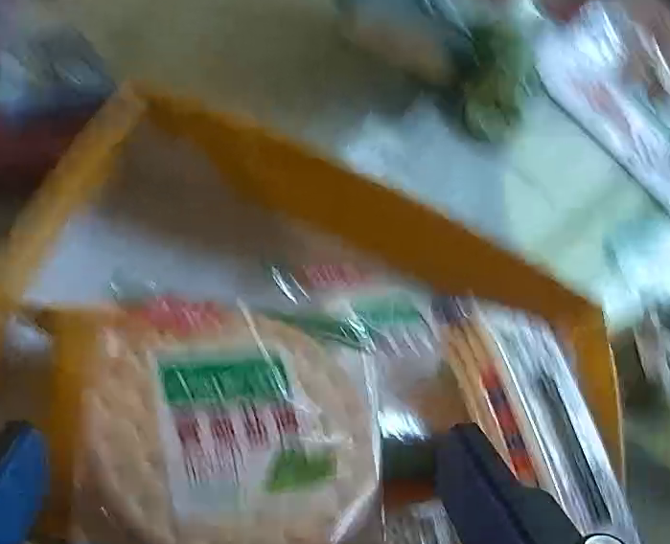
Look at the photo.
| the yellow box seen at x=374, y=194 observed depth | 238 millimeters. |
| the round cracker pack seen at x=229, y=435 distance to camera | 130 millimeters. |
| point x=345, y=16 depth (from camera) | 379 millimeters. |
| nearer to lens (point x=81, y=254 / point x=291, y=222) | Point x=81, y=254. |
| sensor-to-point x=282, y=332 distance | 152 millimeters. |
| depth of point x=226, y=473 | 125 millimeters. |
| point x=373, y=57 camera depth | 402 millimeters. |
